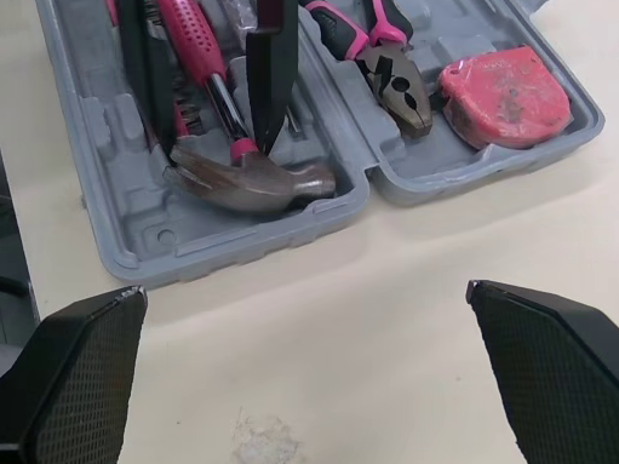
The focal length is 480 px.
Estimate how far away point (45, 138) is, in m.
0.239
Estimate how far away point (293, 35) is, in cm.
18.8
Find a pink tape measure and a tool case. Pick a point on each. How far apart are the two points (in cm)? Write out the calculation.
Pink tape measure: pixel (505, 93), depth ≈ 23.5 cm
Tool case: pixel (90, 119), depth ≈ 22.7 cm
Offset across the image ≈ 20.3 cm
Depth offset = 23.5 − 22.7 = 0.8 cm
Distance = √(offset across the image² + depth offset²) = √(20.3² + 0.8²) = 20.3 cm
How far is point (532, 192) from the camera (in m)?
0.240
